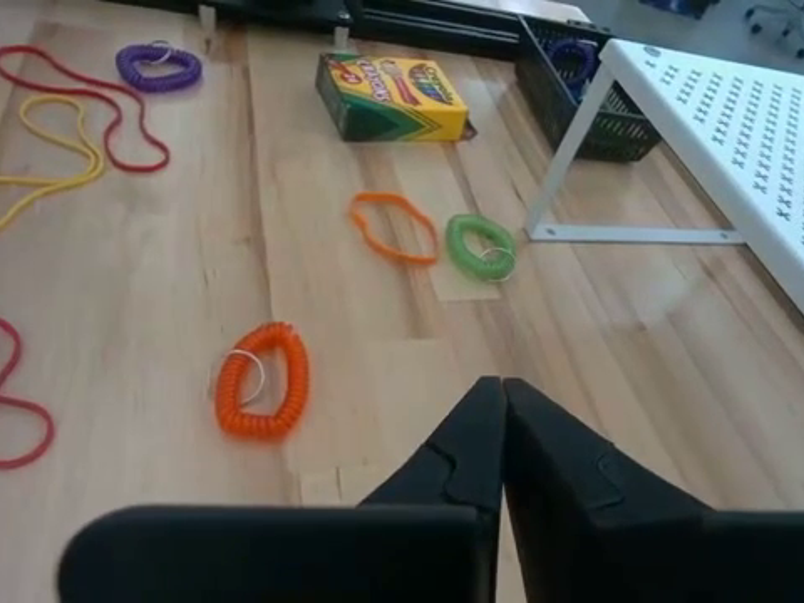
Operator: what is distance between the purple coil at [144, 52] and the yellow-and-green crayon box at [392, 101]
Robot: 0.176 m
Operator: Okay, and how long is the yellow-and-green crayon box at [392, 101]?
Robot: 0.103 m
